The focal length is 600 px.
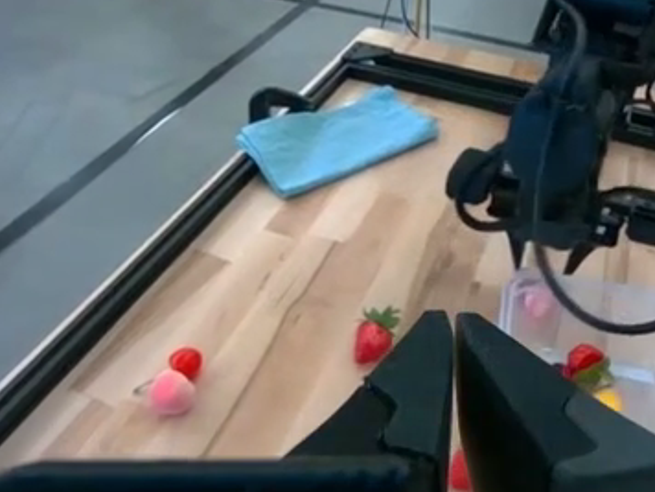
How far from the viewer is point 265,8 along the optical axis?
292.4 cm

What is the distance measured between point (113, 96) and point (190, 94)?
0.286m

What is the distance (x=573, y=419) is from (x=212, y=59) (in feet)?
8.788

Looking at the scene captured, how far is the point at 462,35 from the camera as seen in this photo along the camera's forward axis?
2485 millimetres

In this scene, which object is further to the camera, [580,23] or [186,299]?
[186,299]

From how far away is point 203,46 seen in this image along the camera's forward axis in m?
2.648

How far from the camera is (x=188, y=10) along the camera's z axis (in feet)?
9.540

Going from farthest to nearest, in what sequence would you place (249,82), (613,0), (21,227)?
(249,82) → (21,227) → (613,0)

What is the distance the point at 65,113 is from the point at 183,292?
2.038 m

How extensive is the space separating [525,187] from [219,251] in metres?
0.282

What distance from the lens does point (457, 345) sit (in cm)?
9.2

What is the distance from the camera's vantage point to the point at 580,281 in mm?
512

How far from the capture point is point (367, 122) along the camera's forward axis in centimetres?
67.3

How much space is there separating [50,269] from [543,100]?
5.401ft

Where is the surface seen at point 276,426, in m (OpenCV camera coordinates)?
(-0.033, 0.123, 0.415)

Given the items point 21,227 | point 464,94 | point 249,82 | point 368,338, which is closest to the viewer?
point 368,338

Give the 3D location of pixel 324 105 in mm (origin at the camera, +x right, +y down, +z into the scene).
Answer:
(-2, -168, 720)

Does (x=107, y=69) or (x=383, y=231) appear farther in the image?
(x=107, y=69)

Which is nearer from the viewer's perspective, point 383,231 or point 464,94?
point 383,231

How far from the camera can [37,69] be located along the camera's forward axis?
2528 millimetres

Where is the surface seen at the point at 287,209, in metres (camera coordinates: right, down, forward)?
(-0.037, -0.036, 0.592)

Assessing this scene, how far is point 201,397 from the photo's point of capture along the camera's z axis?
17.16 inches

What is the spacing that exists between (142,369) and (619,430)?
0.432 m
